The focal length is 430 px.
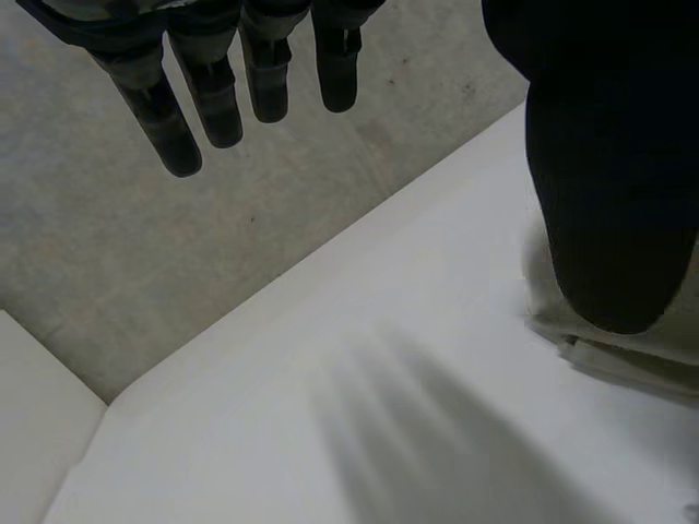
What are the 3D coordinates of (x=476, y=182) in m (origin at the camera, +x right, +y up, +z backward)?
(0.158, 0.104, -0.536)

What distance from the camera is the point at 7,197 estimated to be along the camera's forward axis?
1.912 feet

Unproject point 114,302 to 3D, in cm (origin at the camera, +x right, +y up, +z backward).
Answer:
(-36.2, -5.7, -65.2)

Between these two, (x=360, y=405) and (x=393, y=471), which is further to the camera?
(x=360, y=405)

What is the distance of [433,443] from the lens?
0.788 feet

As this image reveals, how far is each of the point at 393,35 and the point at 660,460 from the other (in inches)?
26.38

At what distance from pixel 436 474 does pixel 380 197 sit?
21.69 inches

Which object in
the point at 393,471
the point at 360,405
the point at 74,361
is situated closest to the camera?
the point at 393,471

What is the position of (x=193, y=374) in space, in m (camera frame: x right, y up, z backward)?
(-0.202, -0.141, -0.550)

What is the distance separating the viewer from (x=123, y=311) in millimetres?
659

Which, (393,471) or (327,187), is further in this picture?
(327,187)

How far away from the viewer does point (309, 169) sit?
2.244 feet

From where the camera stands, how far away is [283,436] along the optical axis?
0.327m

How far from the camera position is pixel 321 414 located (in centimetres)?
32.1

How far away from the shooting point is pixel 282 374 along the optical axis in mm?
412

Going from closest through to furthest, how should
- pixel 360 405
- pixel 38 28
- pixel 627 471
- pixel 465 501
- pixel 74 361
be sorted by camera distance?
pixel 627 471, pixel 465 501, pixel 360 405, pixel 38 28, pixel 74 361

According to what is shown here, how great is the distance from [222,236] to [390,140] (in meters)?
0.314

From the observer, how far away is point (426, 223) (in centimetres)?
51.9

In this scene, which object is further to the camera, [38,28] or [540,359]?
[38,28]

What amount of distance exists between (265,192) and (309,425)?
1.434 ft

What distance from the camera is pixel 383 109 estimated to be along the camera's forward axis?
0.693 metres

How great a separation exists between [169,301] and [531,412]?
59.1cm

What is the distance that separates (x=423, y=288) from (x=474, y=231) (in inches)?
3.41
